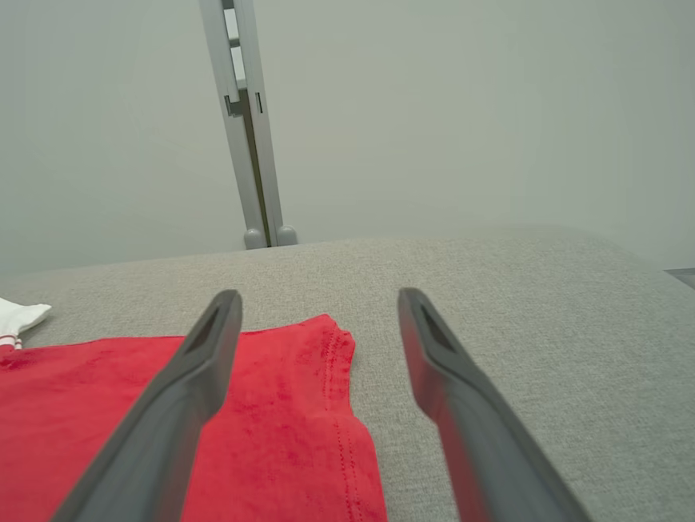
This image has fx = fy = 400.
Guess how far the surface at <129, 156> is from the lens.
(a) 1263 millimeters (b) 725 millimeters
(b)
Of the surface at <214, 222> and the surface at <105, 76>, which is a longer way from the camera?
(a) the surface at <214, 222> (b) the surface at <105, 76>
(a)
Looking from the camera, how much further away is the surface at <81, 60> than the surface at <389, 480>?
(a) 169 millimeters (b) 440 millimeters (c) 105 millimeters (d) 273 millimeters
(b)
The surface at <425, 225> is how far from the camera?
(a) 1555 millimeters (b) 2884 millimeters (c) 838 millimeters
(c)
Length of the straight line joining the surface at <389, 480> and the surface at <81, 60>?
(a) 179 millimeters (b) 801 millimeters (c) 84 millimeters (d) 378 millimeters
(b)
